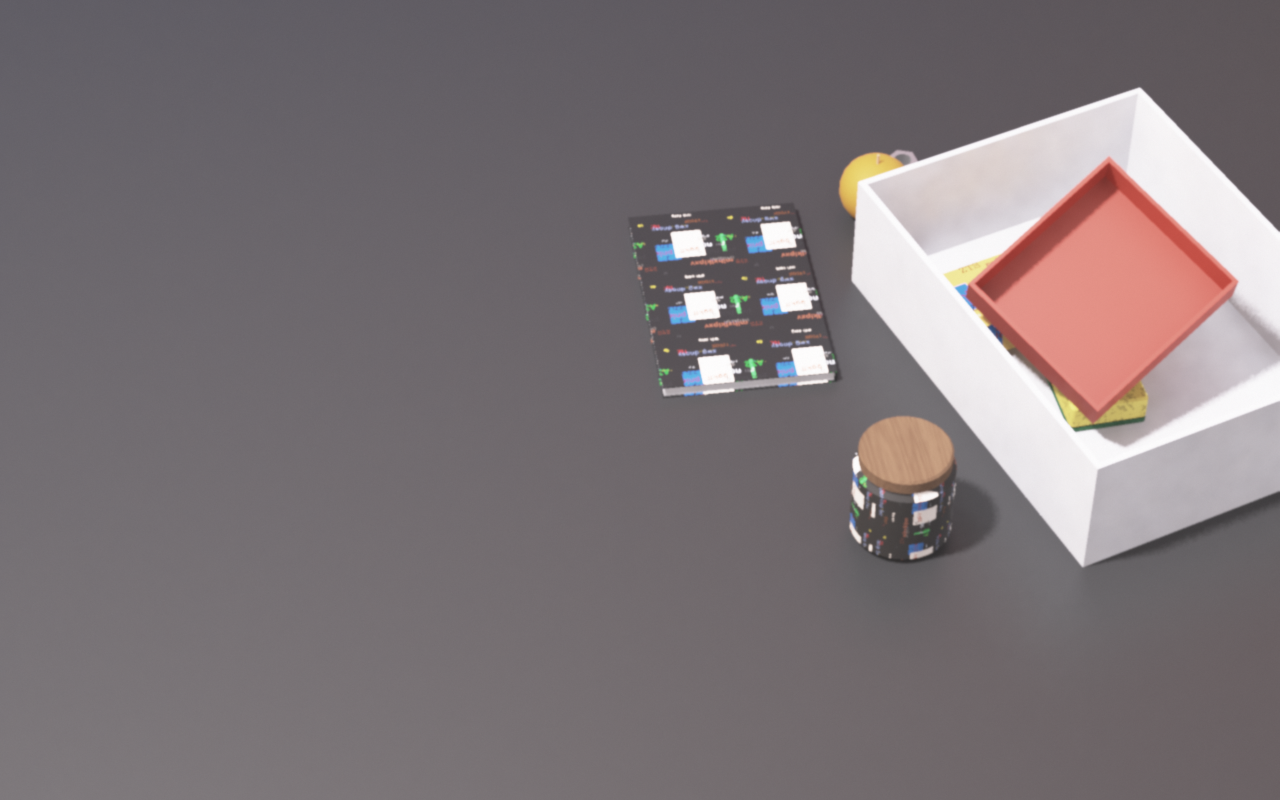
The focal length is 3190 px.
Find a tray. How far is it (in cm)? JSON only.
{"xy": [1101, 289], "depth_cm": 281.9}
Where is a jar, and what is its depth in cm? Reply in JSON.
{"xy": [903, 488], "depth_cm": 264.6}
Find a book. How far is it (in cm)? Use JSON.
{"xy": [730, 300], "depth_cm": 291.9}
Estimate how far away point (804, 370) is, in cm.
285.4
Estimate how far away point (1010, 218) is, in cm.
299.7
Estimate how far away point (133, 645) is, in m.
2.64
